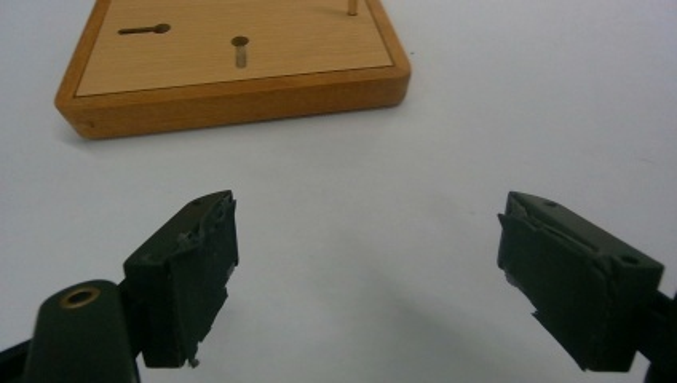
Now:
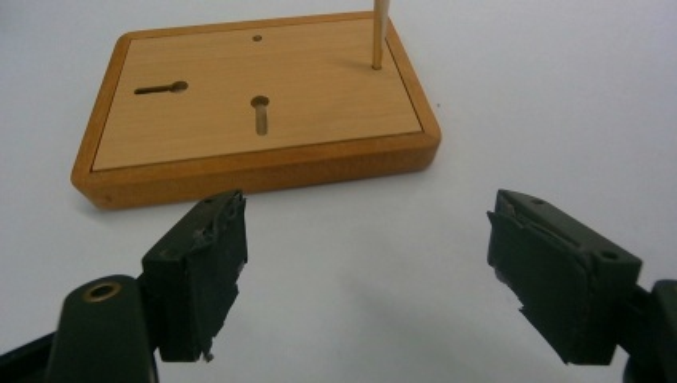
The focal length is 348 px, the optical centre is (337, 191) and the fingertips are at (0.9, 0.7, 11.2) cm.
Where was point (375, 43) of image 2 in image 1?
out of view
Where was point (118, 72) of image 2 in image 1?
[103, 15]
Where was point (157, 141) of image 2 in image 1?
[139, 72]
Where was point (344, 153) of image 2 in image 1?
[318, 83]
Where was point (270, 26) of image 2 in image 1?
out of view
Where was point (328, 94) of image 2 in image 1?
[305, 35]
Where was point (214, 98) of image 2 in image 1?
[196, 37]
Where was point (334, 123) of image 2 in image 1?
[310, 58]
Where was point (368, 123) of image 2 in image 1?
[342, 59]
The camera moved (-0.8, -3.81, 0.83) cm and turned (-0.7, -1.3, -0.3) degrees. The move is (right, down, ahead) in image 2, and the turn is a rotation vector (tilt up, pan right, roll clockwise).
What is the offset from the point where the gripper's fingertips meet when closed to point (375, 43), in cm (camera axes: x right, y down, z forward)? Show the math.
In image 1: out of view, so can't triangulate
Depth ≈ 19.0 cm
Right of the camera = (x - centre x) × depth / focal length = (375 - 337) × 19.0 / 348 = 2.1 cm
Down from the camera = (y - centre y) × depth / focal length = (43 - 191) × 19.0 / 348 = -8.1 cm
From the fingertips = (right, down, depth) - fingertips = (2.1, -8.1, 19.0) - (0.9, 0.7, 11.2) = (1.2, -8.8, 7.8) cm
Between the fingers? no
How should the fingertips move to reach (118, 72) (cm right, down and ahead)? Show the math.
In image 1: (103, 15)
Lens distortion: small
Corrected for the turn = (103, 15) rotated by (0.7, 1.3, 0.3) degrees = (114, 11)
Disparity in y = 11 - 72 = -61 px
Pixels from centre = 11 - 191 = -180 px
Depth = (focal length × move down - pixels from centre × move ahead) / disparity = (348 × (-3.81) - (-180) × 0.83) / (-61) = (-1325.88 - (-149.4)) / (-61) = -1176.48 / (-61) = 19.3 cm
Right of the camera ≈ -12.3 cm
Down from the camera ≈ -6.6 cm
From the fingertips = (right, down, depth) - fingertips = (-12.3, -6.6, 19.3) - (0.9, 0.7, 11.2) = (-13.2, -7.3, 8.1) cm
Between the fingers? no
